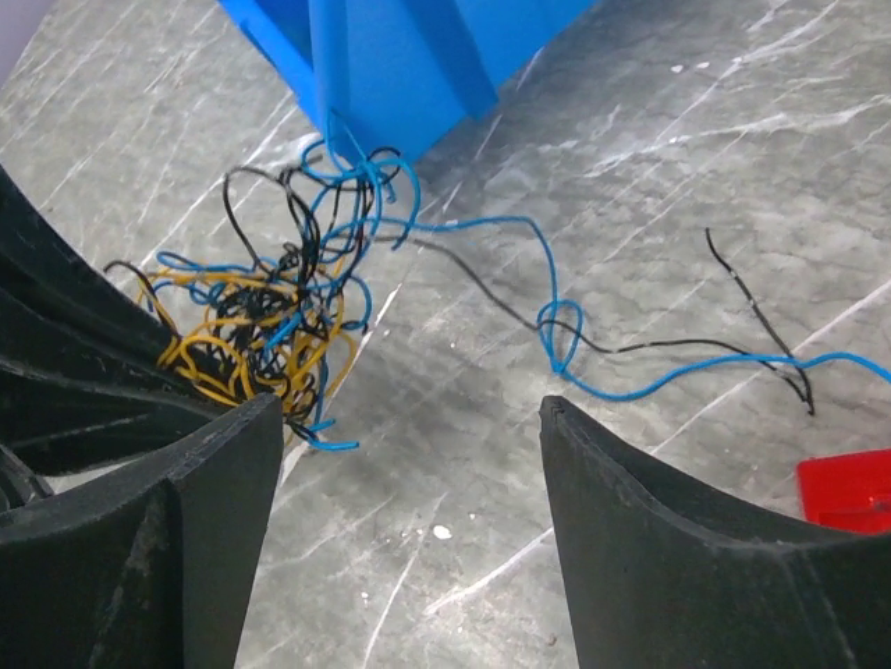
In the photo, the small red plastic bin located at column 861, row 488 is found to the right of the gripper.
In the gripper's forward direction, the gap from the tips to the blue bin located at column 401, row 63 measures 16.0 cm.
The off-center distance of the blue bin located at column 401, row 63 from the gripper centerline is 0.7 cm left.
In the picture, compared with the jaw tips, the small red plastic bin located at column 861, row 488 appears lower.
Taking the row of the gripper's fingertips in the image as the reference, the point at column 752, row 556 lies below it.
